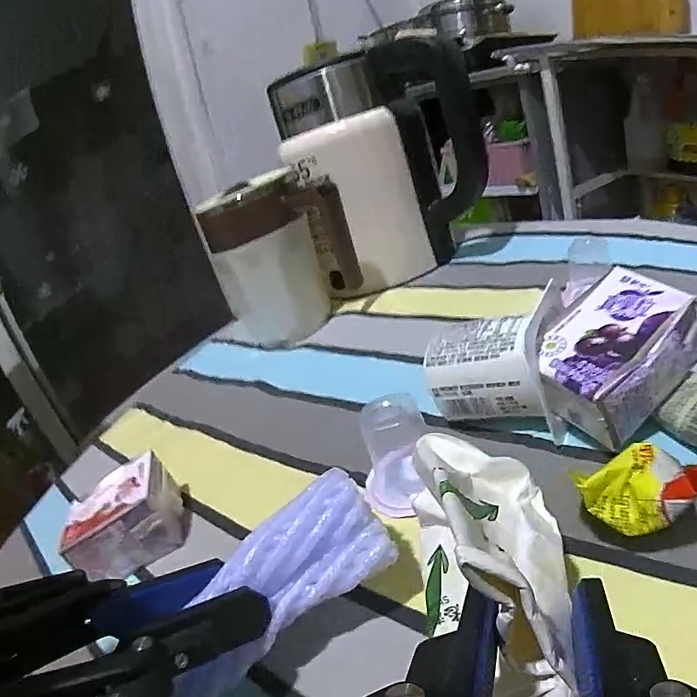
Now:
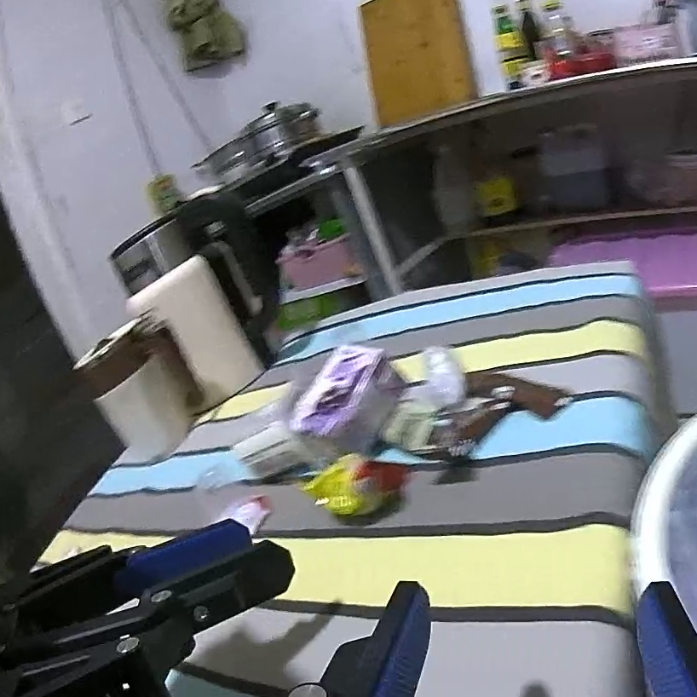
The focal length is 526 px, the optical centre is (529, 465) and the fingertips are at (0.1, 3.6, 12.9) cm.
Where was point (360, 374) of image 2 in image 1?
[659, 321]
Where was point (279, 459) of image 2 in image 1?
[494, 404]
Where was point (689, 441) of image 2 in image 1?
out of view
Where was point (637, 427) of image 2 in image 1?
out of view
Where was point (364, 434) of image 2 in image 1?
[642, 409]
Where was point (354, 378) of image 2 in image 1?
[647, 324]
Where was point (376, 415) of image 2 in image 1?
[665, 386]
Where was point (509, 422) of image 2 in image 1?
out of view
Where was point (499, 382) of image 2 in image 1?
out of view
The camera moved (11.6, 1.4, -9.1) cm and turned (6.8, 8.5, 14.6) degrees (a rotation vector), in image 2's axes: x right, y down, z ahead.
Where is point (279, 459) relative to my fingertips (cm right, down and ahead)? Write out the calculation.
Match in image 1: (494, 404)
Lens distortion: too large to triangulate
Depth ≈ 33.0 cm
Right of the camera ≈ -17.0 cm
Down from the camera ≈ -0.4 cm
From the fingertips = (right, down, depth) − fingertips = (-17.0, -0.4, 33.0) − (0.1, 3.6, 12.9) = (-17.1, -4.0, 20.1) cm
Would the fingertips close on that exact spot? no
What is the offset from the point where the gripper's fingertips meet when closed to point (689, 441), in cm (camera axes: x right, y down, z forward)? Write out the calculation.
Match in image 1: out of view, so can't triangulate
Depth ≈ 26.1 cm
Right of the camera ≈ 8.2 cm
Down from the camera ≈ -1.2 cm
From the fingertips = (right, down, depth) − fingertips = (8.2, -1.2, 26.1) − (0.1, 3.6, 12.9) = (8.1, -4.8, 13.2) cm
Would the fingertips close on that exact spot? no
